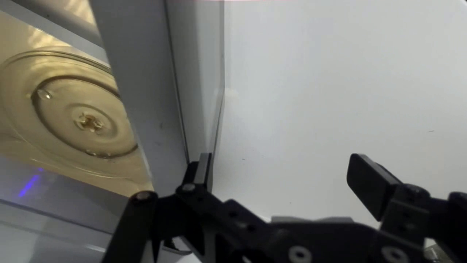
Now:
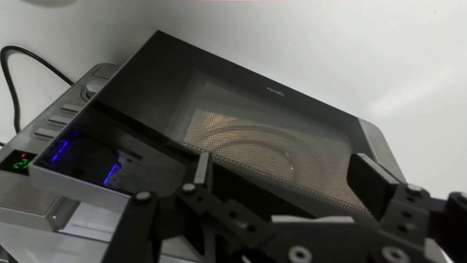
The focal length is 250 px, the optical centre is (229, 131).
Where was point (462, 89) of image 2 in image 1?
[298, 77]
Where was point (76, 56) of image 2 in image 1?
out of view
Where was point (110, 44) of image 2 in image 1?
out of view
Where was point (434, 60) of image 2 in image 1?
[277, 40]
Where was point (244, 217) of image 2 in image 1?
on the gripper
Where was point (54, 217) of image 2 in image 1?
out of view
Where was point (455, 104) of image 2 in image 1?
[293, 91]
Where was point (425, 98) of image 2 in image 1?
[270, 78]
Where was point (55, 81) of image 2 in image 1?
out of view
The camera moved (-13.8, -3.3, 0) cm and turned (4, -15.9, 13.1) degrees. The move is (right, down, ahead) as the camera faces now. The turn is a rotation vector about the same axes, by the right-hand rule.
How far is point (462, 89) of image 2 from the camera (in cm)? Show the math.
Same point in image 1: (298, 77)
Lens distortion: small
Without the rotation = (298, 77) rotated by (-4, 15.9, -13.1) degrees = (364, 66)
Parallax in x = 364 − 462 = -98 px
Pixels from centre = 364 − 229 = 135 px
Depth = (focal length × move right − pixels from centre × move ahead) ÷ parallax = (250 × (-13.8) − 135 × 0) ÷ (-98) = (-3450 − 0) ÷ (-98) = -3450 ÷ (-98) = 35.2 cm
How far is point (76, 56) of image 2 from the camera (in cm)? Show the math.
Same point in image 1: out of view, so can't triangulate
Estimated depth ≈ 39.5 cm
